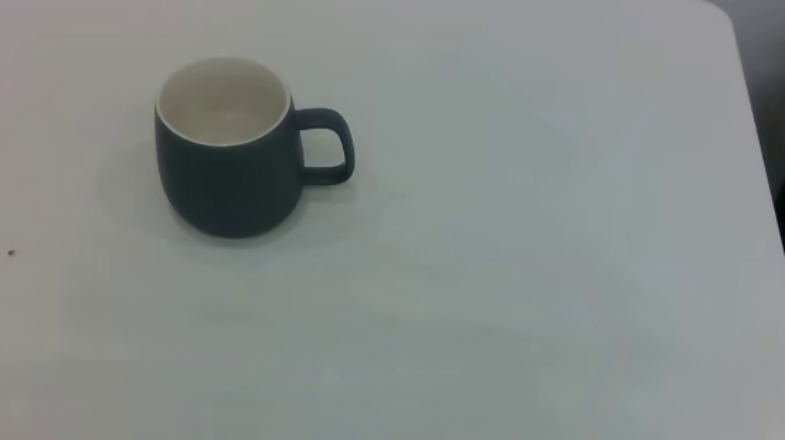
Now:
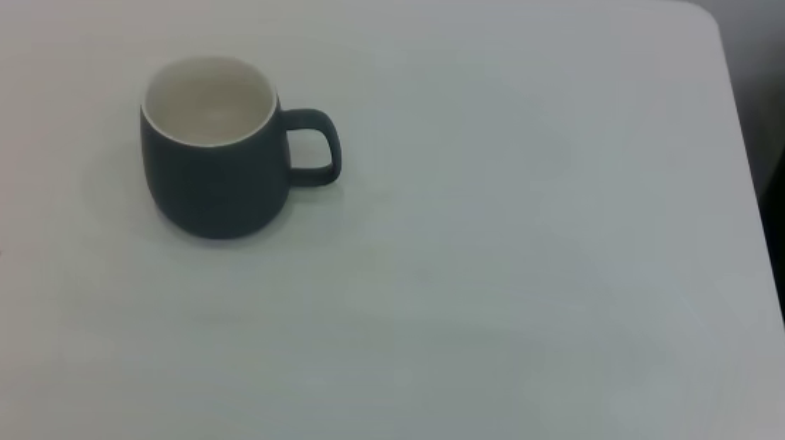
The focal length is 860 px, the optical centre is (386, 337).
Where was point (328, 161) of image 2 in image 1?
[341, 160]
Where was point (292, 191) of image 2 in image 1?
[305, 190]
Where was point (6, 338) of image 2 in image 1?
[22, 336]
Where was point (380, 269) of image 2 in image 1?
[392, 268]
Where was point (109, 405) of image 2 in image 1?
[124, 402]
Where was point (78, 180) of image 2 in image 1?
[93, 179]
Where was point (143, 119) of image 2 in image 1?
[158, 120]
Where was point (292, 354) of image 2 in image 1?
[305, 352]
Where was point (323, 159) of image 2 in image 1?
[336, 158]
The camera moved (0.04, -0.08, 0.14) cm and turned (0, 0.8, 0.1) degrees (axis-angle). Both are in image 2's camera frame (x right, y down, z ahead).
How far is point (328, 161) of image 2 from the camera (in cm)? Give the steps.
In image 1: (341, 160)
Lens distortion: small
Corrected for the turn = (341, 160) rotated by (0, -0.8, -0.1) degrees = (329, 160)
Parallax in x = 329 - 328 = 1 px, too small to triangulate
Depth by eye ≈ 61.8 cm
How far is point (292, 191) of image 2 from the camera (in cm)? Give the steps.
In image 1: (305, 190)
Lens distortion: small
Corrected for the turn = (305, 190) rotated by (0, -0.8, -0.1) degrees = (293, 190)
Parallax in x = 293 - 292 = 1 px, too small to triangulate
Depth by eye ≈ 60.1 cm
